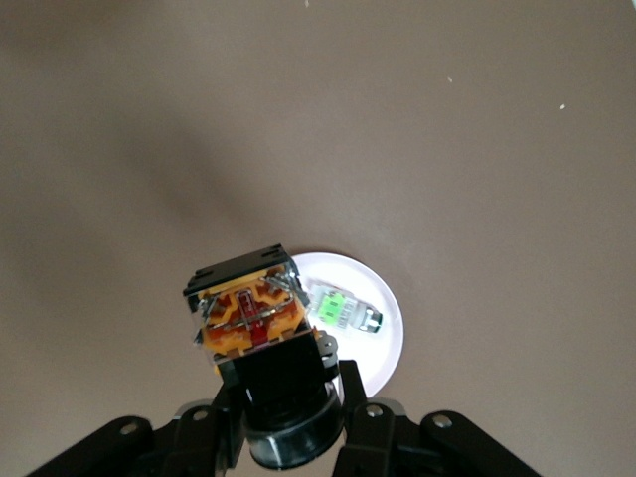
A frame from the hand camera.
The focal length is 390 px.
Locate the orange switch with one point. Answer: (248,310)
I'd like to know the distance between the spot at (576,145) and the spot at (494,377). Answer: about 280 mm
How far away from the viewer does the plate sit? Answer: about 433 mm
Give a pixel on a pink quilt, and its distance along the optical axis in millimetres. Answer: pink quilt not visible
